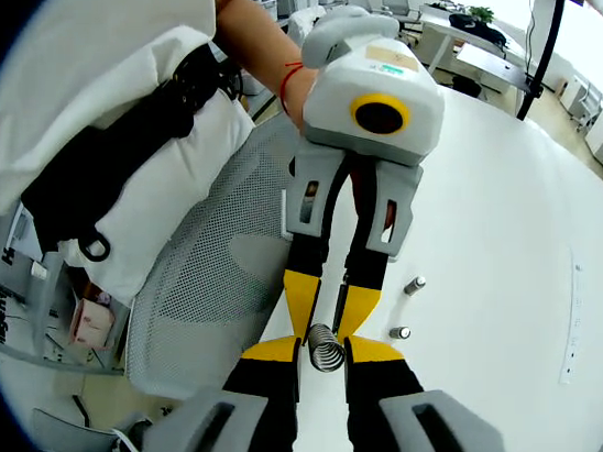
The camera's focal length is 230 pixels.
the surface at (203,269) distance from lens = 0.28 m
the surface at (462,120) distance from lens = 0.45 m
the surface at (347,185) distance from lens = 0.40 m
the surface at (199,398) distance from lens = 0.05 m
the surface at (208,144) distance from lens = 0.21 m
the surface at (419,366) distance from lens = 0.25 m
